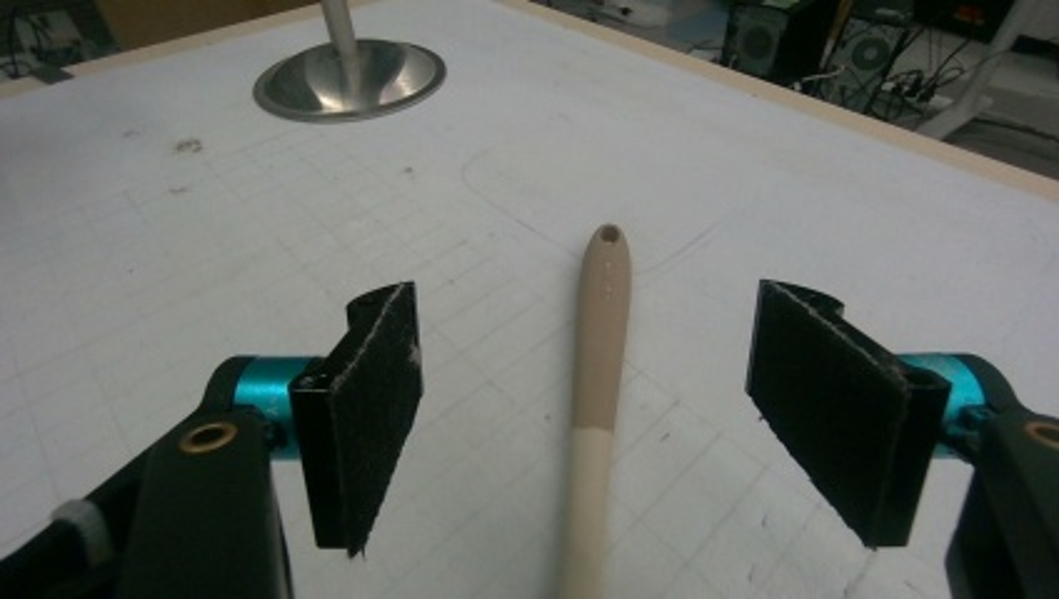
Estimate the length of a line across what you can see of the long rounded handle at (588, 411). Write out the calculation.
True size ≈ 1.6 cm
Edges: (573, 410), (615, 414)
Size in the image = √((615 − 573)² + (414 − 410)²) = 42 px
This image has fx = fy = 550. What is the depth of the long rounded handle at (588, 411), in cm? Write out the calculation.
Distance = focal length × true size / size in the image = 550 × 1.6 / 42 = 21.0 cm
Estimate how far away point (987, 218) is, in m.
0.29
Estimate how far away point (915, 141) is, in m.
0.35
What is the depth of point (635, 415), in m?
0.21
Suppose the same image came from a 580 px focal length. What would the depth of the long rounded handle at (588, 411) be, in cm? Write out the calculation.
Distance = focal length × true size / size in the image = 580 × 1.6 / 42 = 22.1 cm
